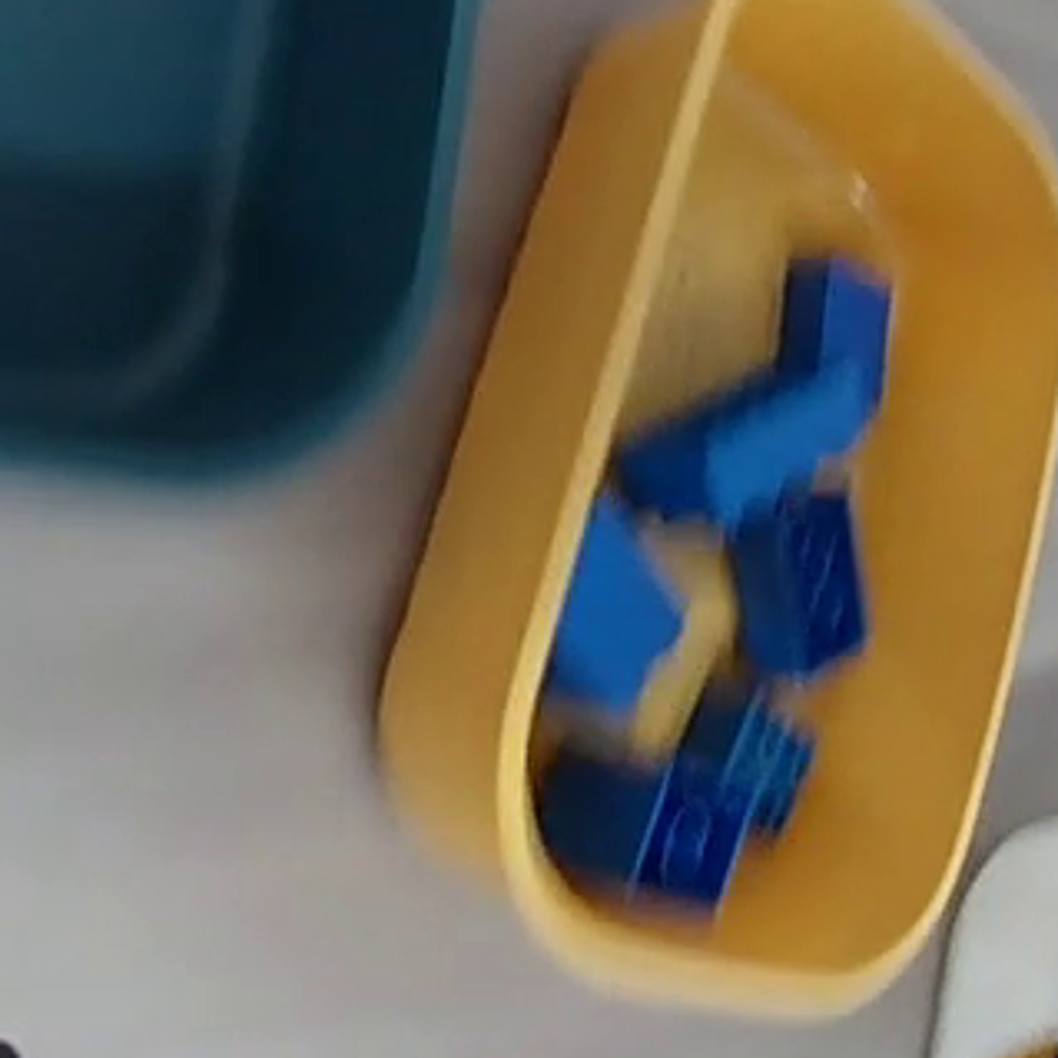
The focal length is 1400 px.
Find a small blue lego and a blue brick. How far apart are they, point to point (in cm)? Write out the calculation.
Small blue lego: pixel (797, 548), depth ≈ 36.3 cm
Blue brick: pixel (721, 459), depth ≈ 33.2 cm
Offset in the image plane ≈ 3.5 cm
Depth offset = 36.3 - 33.2 = 3.1 cm
Distance = √(offset in the image plane² + depth offset²) = √(3.5² + 3.1²) = 4.7 cm
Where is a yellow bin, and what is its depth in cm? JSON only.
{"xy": [804, 107], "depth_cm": 37.2}
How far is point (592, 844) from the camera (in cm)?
31.3
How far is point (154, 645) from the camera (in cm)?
28.1
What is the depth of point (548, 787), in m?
0.332
